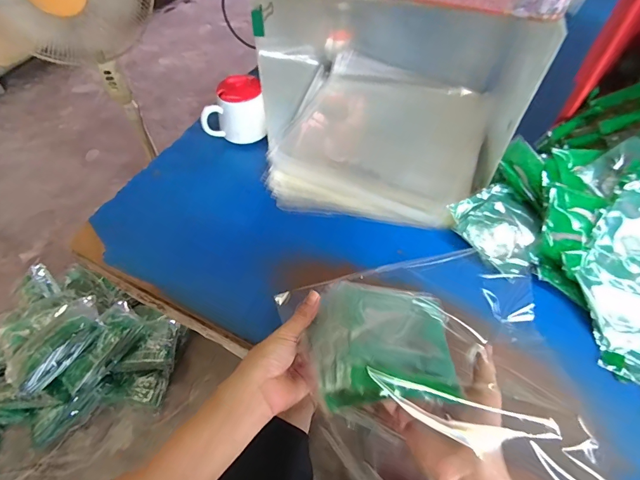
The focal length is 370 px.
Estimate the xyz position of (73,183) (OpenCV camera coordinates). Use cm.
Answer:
(-120.1, -27.3, 175.5)

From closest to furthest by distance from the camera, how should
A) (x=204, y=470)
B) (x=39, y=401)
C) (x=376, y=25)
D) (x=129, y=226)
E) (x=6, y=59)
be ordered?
(x=204, y=470), (x=129, y=226), (x=376, y=25), (x=39, y=401), (x=6, y=59)

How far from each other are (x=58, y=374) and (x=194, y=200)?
802mm

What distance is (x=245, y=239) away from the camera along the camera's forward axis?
71.1 centimetres

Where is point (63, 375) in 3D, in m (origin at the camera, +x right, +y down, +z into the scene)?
(-0.781, 0.414, 1.074)

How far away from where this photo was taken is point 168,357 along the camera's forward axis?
3.700 feet

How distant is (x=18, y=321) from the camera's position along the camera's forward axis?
116.9 cm

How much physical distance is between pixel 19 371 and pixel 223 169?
0.895 m

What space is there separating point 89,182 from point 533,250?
189.2 cm

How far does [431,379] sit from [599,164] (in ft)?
1.470

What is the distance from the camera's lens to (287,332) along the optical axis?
0.396m

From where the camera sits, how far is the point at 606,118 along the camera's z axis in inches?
24.14

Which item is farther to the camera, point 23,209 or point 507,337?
point 23,209

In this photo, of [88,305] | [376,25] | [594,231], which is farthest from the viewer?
[88,305]

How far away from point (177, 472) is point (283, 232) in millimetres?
463

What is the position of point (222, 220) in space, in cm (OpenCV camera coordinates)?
(-18.8, -3.5, 70.3)

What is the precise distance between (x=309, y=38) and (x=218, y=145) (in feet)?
0.974

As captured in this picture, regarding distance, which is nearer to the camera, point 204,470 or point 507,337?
point 204,470

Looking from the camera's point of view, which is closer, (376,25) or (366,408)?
(366,408)

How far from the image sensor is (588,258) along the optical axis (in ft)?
1.704

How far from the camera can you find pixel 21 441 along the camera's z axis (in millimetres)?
1074

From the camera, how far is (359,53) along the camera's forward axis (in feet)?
2.616

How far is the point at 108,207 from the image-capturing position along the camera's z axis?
61.9 centimetres
